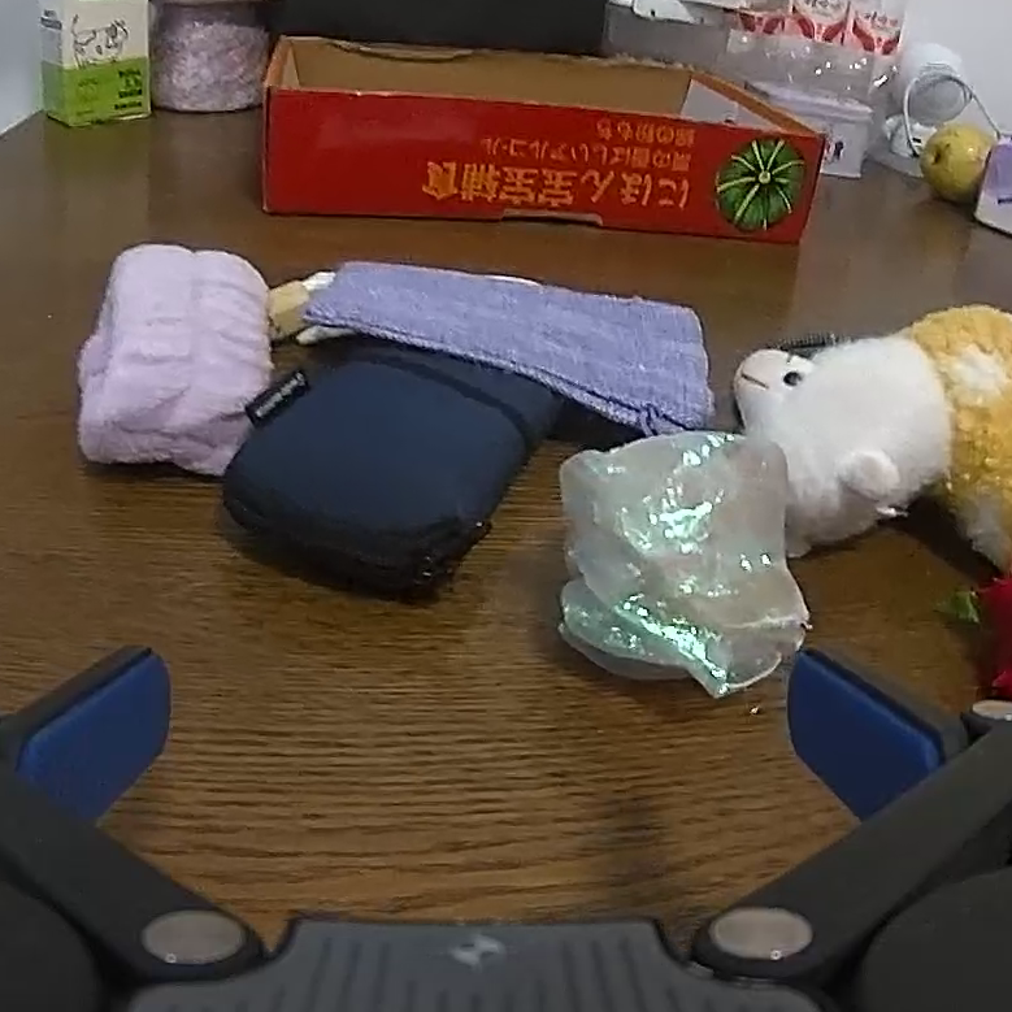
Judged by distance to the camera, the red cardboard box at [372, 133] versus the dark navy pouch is farther.
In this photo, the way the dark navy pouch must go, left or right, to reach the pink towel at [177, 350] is left.
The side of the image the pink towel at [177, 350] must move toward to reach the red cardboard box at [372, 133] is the right.
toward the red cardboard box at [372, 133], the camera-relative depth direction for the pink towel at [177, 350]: farther
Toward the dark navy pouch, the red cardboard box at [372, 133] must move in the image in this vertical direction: down.
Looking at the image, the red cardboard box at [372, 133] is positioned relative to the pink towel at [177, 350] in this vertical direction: up.
